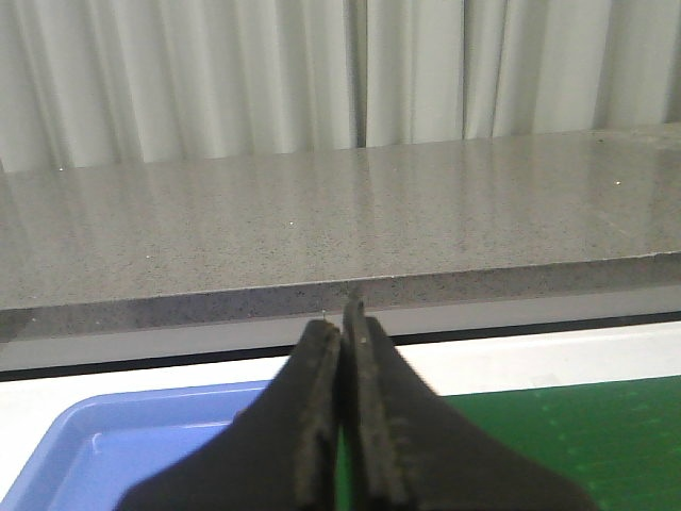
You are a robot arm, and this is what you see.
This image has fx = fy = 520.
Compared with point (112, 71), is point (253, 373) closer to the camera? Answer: Yes
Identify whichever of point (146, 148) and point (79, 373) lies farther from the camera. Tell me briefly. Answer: Of the two, point (146, 148) and point (79, 373), the farther is point (146, 148).
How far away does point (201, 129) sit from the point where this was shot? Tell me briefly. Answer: Measured from the camera, point (201, 129) is 1.153 m away.
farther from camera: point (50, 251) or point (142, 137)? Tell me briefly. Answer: Between point (142, 137) and point (50, 251), the one that lies farther from the camera is point (142, 137).
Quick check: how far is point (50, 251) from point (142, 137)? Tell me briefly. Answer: The distance from point (50, 251) to point (142, 137) is 0.470 m.
